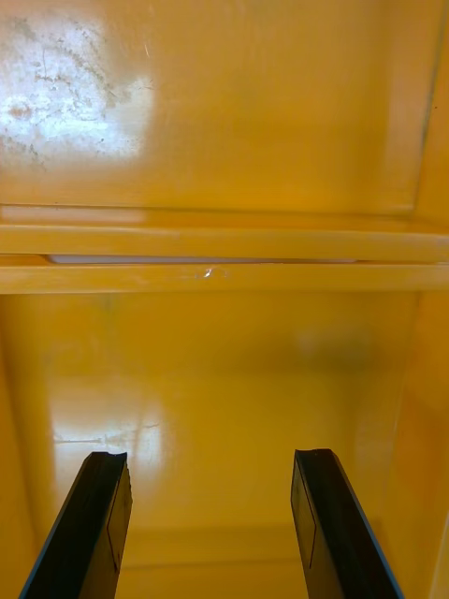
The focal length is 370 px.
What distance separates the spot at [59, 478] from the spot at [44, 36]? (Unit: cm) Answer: 31.0
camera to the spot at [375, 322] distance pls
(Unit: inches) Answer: 10.6
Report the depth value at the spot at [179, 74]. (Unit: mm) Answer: 219
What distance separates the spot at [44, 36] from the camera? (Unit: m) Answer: 0.210
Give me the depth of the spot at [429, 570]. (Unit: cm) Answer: 25.7
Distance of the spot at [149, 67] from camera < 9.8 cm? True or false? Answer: False
